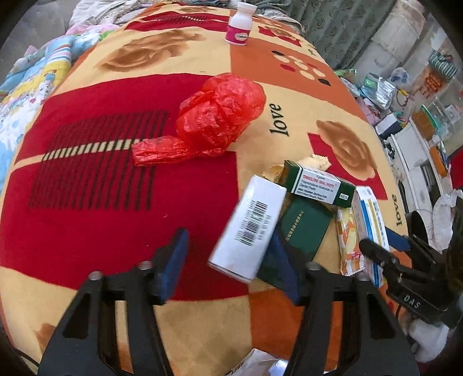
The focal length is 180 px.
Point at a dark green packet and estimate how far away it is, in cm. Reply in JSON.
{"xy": [304, 228], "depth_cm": 14.2}
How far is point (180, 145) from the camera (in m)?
0.15
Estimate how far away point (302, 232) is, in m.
0.14
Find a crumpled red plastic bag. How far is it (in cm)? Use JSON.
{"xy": [219, 115], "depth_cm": 12.8}
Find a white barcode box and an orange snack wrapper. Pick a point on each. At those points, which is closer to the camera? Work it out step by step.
White barcode box: pixel (249, 228), depth ≈ 11.2 cm
Orange snack wrapper: pixel (349, 240), depth ≈ 14.1 cm
Compare the depths: 11.2 < 14.1
Closer to the camera: white barcode box
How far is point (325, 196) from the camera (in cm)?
14.7
